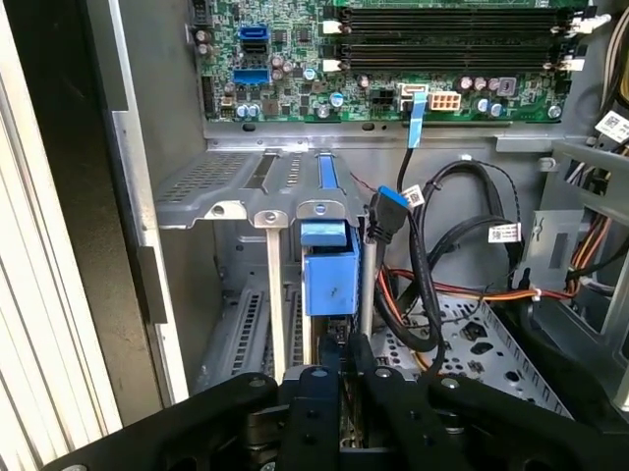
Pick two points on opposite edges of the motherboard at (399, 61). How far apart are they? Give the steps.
True size ≈ 24.0 cm
Opposite edges: (197, 61), (582, 61)
Size in pixels = 582 - 197 = 385 px
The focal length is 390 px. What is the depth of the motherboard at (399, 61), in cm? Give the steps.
Depth = focal length × true size / size in pixels = 390 × 24.0 / 385 = 24.3 cm
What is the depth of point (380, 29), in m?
0.238
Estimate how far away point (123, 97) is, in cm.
11.5
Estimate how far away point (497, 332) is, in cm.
29.3
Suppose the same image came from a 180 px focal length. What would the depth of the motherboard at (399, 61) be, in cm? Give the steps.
Depth = focal length × true size / size in pixels = 180 × 24.0 / 385 = 11.2 cm
